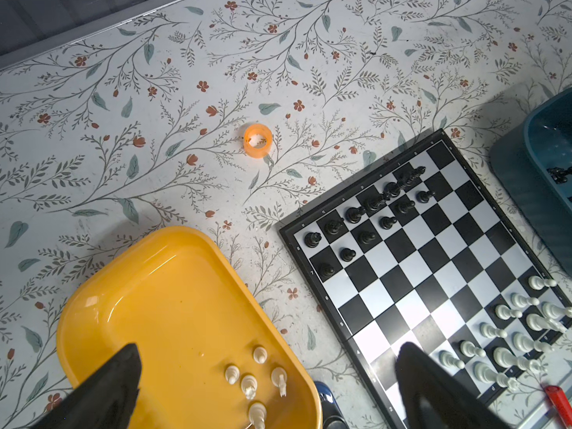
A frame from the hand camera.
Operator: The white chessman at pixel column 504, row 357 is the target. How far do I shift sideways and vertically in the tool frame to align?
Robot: The gripper should go 10.8 inches to the right and 7.5 inches down.
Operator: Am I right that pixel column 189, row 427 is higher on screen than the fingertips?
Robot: Nope.
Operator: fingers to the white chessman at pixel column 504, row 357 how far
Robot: About 14.2 inches straight-line.
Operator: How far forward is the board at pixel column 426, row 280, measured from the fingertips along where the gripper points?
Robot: Roughly 7.4 inches ahead of the tips.
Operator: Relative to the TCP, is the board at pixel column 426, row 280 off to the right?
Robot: Yep.
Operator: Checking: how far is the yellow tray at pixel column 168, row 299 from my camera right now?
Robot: Looks like 12.0 inches.
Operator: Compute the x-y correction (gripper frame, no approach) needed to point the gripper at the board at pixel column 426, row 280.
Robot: To line the gripper up with the board at pixel column 426, row 280 in its own frame, it should move 7.9 inches to the right and 5.2 inches down.
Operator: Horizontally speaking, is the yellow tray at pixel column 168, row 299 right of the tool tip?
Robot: Nope.
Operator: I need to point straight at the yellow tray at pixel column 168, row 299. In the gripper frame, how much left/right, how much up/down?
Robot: Aligning the claw with the yellow tray at pixel column 168, row 299 in the gripper's own frame takes 4.5 inches to the left and 5.5 inches down.
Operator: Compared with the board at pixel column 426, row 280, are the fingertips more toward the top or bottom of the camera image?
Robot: The fingertips are nearer the bottom of the camera image than the board at pixel column 426, row 280.
